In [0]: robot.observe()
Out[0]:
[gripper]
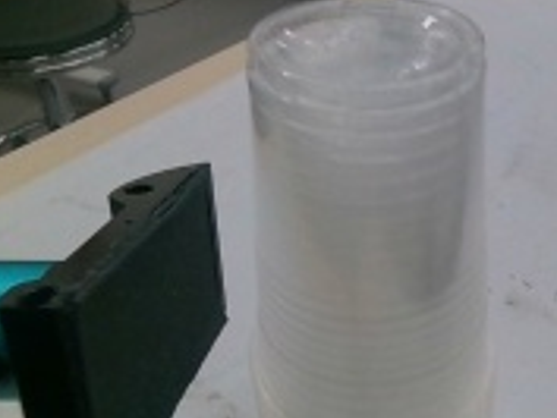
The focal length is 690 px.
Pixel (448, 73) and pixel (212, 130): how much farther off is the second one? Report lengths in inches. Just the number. 14.4
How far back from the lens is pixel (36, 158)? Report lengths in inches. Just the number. 20.3
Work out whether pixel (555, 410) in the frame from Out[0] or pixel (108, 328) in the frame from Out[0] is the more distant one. pixel (555, 410) in the frame from Out[0]
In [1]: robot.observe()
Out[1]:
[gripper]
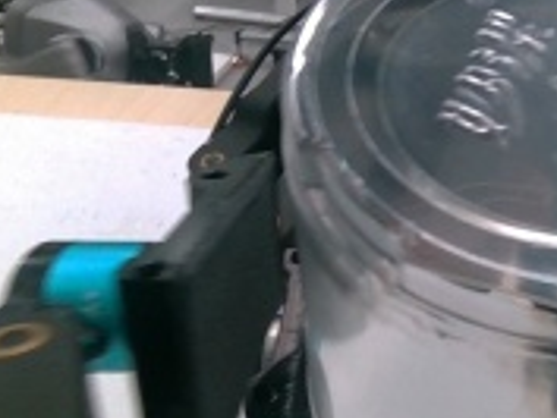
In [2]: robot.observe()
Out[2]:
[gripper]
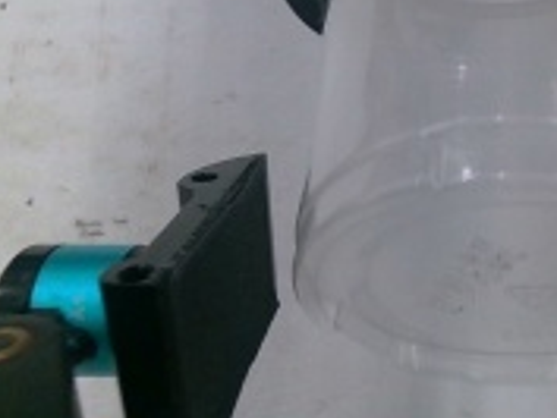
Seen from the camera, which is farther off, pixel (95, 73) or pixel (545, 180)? pixel (95, 73)
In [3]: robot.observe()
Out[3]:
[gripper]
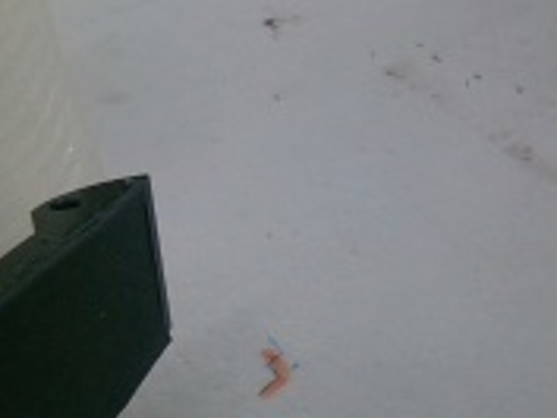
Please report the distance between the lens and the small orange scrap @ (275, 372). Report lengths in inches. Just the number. 5.6
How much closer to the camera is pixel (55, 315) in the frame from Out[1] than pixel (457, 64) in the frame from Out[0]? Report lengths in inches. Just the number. 2.0
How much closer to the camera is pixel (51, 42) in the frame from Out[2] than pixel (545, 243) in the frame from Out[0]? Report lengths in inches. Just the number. 4.6
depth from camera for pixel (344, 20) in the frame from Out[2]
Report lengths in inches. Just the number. 3.6
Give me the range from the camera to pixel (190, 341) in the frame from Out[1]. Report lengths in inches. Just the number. 3.1
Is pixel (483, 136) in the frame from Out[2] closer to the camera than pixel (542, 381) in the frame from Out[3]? Yes.
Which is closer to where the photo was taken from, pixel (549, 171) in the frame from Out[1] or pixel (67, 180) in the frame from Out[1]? pixel (549, 171) in the frame from Out[1]
